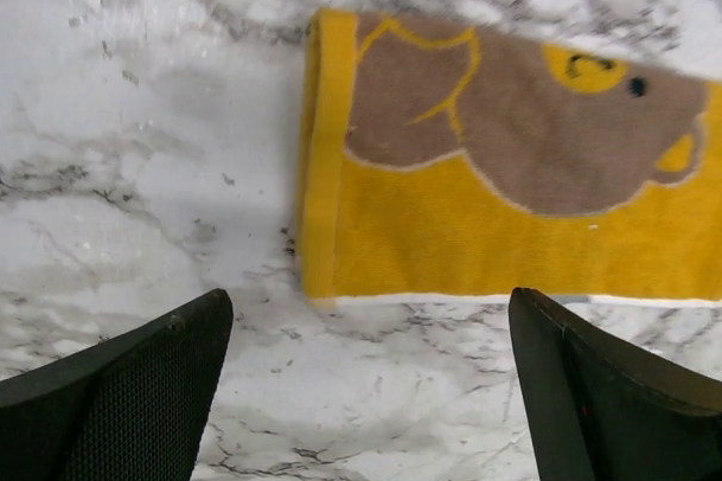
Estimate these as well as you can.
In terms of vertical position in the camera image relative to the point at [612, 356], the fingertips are further up.
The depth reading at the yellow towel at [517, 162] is 0.255 m.
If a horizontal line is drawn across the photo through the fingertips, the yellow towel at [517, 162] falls above it.
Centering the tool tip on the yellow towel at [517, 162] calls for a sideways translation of 0.069 m right.
